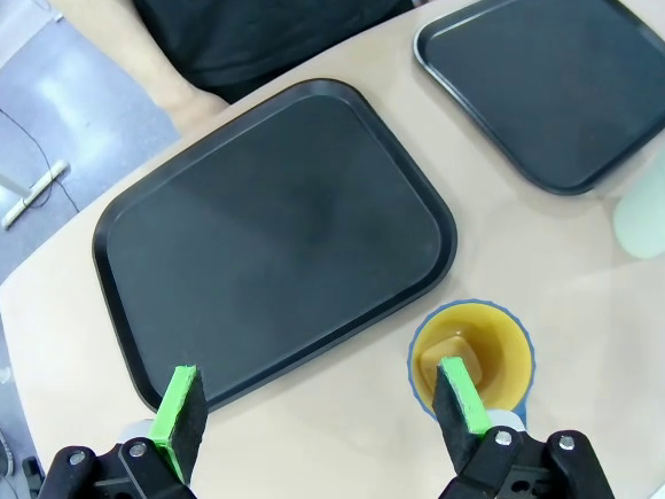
**Question:** What's the depth of the surface at (102, 345) in this frame? I need it in centimetres.
**Answer:** The depth is 40.0 cm.

**Question:** Estimate how far from the lens the surface at (174, 342) is. I need it in centimetres.
**Answer:** I'd say 38.3 cm.

**Question:** Is the surface at (663, 333) less than 20 cm out from the lens?
**Answer:** nope

**Question:** The surface at (611, 193): less than 26 cm from camera?
**Answer:** nope

**Question:** The surface at (109, 248) and the surface at (409, 277): which of them is farther from the lens?
**Answer:** The surface at (109, 248), it's more distant.

